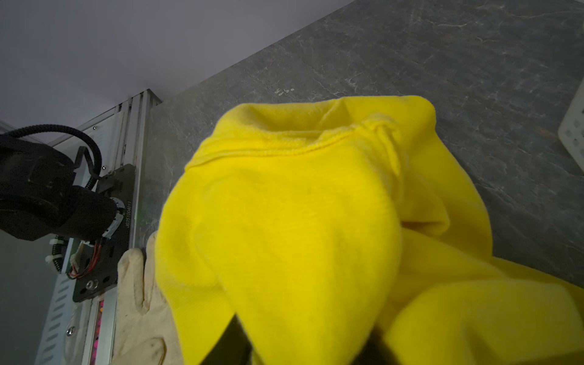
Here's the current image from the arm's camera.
From the lens, pixel (263, 45) is about 47.2 centimetres away.
Pixel (101, 125) and pixel (425, 33) are 68.7 centimetres apart.
Measured in 3D, the distance from pixel (274, 168) to pixel (117, 206) is 35.7 centimetres.
Pixel (476, 58) is at a depth of 27.8 centimetres.
The range offset of pixel (101, 125) beyond pixel (274, 168) is 40.3 centimetres.
Measured in 3D, the distance from pixel (476, 58) to pixel (263, 45) is 39.5 centimetres.
In camera coordinates, pixel (117, 206) has a depth of 31.5 centimetres.
